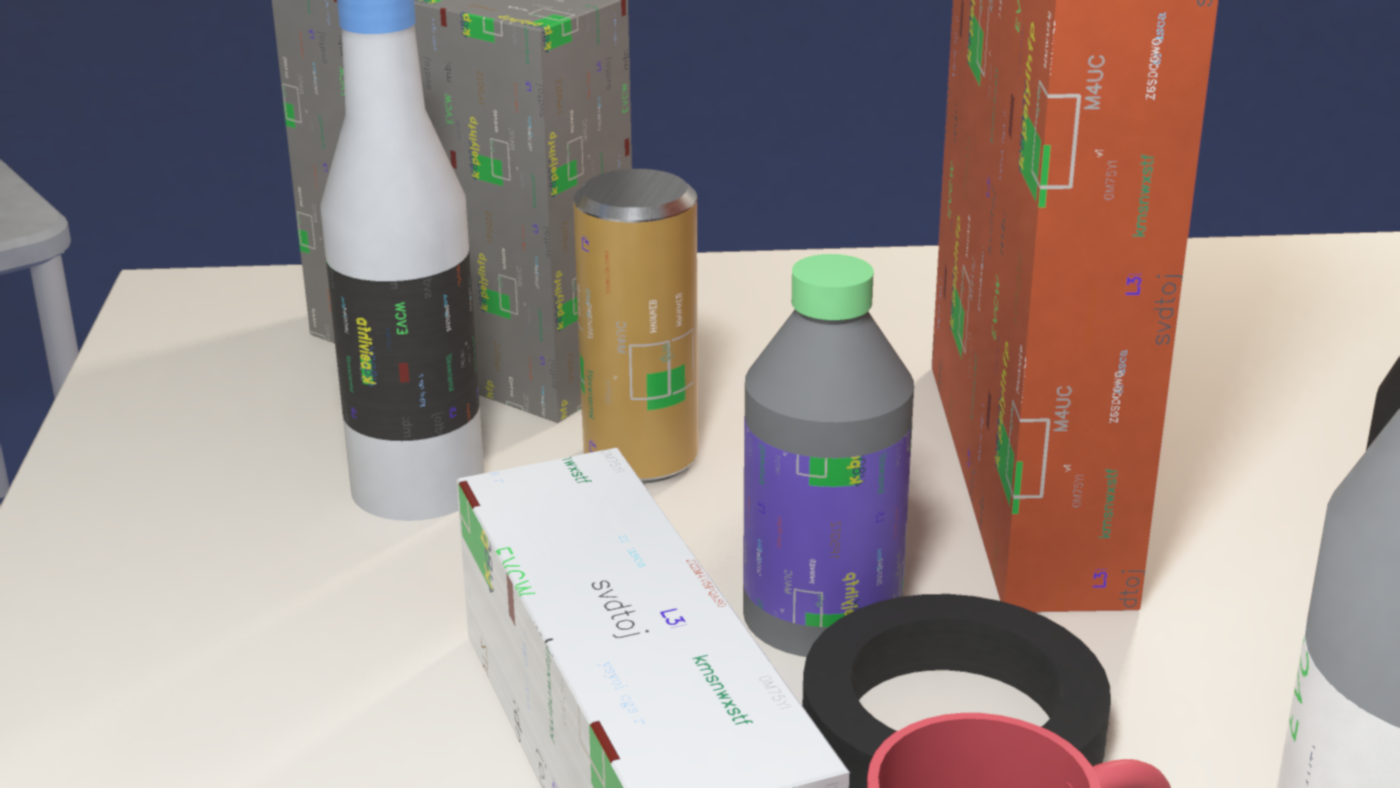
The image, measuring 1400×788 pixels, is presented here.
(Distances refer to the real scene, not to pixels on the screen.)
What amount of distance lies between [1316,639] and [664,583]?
0.240 metres

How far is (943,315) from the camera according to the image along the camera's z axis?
35.44 inches

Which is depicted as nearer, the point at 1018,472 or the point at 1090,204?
the point at 1090,204

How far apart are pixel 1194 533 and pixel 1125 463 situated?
0.339 ft

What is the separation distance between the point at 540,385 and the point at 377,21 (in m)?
0.221

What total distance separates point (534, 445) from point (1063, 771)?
0.378 meters

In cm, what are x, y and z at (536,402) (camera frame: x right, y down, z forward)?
(-7.8, 0.4, 89.7)

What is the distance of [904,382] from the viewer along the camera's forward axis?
2.278ft

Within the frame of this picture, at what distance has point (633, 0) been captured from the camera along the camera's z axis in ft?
12.867

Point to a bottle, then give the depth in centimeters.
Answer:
(824, 460), 68.5 centimeters

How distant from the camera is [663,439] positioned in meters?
0.832

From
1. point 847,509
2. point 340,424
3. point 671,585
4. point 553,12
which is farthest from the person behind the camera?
point 340,424

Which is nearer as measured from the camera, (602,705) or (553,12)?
(602,705)

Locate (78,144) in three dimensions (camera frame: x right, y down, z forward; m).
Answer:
(-1.055, -0.423, 3.172)

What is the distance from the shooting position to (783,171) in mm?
3045

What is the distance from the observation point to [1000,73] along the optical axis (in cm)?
74.0

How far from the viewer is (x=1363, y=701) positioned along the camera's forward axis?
1.487 feet

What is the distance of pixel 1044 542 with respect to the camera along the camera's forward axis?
0.737m
